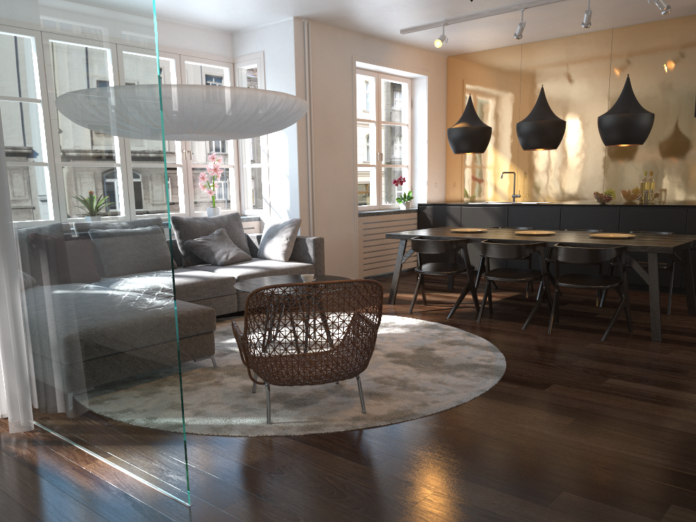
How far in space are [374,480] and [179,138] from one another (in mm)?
2597

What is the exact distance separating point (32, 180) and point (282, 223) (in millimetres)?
3451

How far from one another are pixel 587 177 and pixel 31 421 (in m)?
6.51

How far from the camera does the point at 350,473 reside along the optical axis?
246 centimetres

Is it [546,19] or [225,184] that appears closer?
[546,19]

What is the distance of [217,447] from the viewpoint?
8.96ft

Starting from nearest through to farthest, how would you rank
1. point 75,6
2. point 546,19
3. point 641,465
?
1. point 75,6
2. point 641,465
3. point 546,19

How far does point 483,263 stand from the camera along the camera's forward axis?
660cm

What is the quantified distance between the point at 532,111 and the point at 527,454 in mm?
3606

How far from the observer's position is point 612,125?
490cm

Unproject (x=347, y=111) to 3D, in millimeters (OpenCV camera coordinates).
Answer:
(-4, -1651, 7051)

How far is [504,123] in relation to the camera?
26.4 feet

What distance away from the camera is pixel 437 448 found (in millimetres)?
2687

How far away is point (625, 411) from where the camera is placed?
3.09 m

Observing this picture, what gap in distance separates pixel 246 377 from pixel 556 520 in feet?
6.97

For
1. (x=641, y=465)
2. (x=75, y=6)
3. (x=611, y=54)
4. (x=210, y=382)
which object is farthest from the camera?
(x=611, y=54)

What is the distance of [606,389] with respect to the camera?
3420 mm

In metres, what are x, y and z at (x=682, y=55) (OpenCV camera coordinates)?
(3.49, -2.14, 6.68)

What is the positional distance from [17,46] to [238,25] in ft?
14.0

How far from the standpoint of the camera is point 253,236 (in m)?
6.51

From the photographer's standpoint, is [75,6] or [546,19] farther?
[546,19]

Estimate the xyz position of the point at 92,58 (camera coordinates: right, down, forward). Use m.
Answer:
(-0.92, -0.72, 2.29)

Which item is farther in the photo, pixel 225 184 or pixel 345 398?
pixel 225 184
